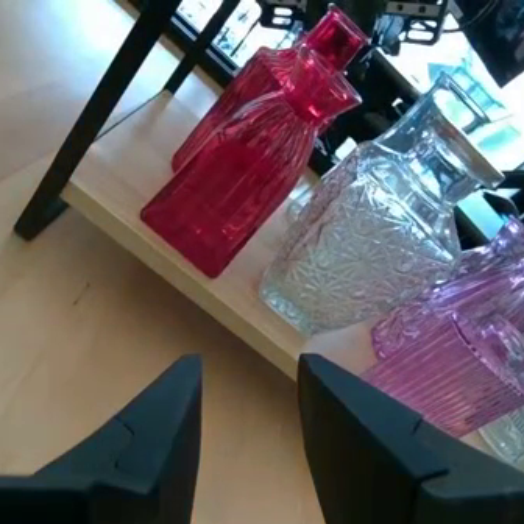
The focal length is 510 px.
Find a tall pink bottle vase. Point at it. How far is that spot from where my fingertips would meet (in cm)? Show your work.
Where the fingertips would meet: pixel (247, 374), depth ≈ 11.0 cm
Tall pink bottle vase: pixel (454, 375), depth ≈ 26.4 cm
Ahead = object depth - fingertip depth = 26.4 - 11.0 = 15.4 cm
Right of the fingertips ≈ 12.3 cm
Down from the fingertips ≈ 2.8 cm
Straight-line distance = sqrt(ahead^2 + right^2 + down^2) = sqrt(15.4^2 + 12.3^2 + 2.8^2) = 19.9 cm
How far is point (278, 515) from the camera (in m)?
0.254
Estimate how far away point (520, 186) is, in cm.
67.5
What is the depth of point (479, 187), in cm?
23.8
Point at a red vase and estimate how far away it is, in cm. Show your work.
Location: (233, 181)
Edge pixels: (175, 247), (330, 71)
Size in the image = sqrt((330 - 175)^2 + (247 - 71)^2) = 235 px
Actual size ≈ 11.1 cm
Depth = focal length * actual size / size in the image = 510 * 11.1 / 235 = 24.1 cm
